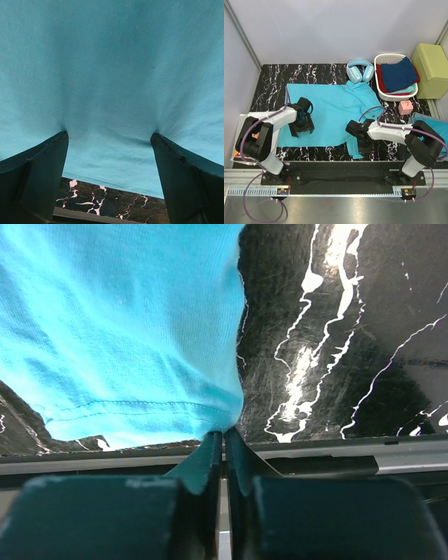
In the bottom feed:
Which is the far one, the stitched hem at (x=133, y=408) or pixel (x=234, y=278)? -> The stitched hem at (x=133, y=408).
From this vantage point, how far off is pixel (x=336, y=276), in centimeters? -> 9.1 centimeters.
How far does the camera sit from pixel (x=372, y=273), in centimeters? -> 9.1 centimeters.
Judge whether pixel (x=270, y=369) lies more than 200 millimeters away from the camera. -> No.
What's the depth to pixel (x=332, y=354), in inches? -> 4.6 inches.
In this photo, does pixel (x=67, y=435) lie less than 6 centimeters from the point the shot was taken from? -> No.
